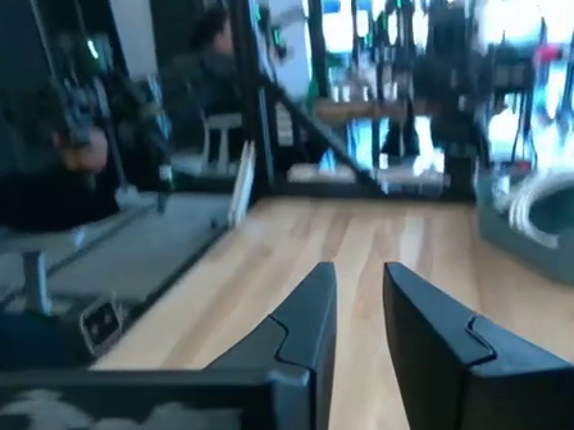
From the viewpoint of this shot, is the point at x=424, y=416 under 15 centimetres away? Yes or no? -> Yes
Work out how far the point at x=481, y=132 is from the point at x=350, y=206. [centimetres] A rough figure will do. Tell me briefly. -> As the crow flies, the point at x=481, y=132 to the point at x=350, y=206 is 25 centimetres.
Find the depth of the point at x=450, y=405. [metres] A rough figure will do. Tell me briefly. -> In this image, the depth of the point at x=450, y=405 is roughly 0.06 metres.
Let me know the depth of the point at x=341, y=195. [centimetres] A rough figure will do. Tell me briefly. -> The depth of the point at x=341, y=195 is 78 centimetres.
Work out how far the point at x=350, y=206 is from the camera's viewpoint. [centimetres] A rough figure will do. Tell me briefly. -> Along the camera's viewing axis, the point at x=350, y=206 is 74 centimetres out.
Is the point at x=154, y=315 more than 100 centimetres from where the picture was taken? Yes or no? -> No
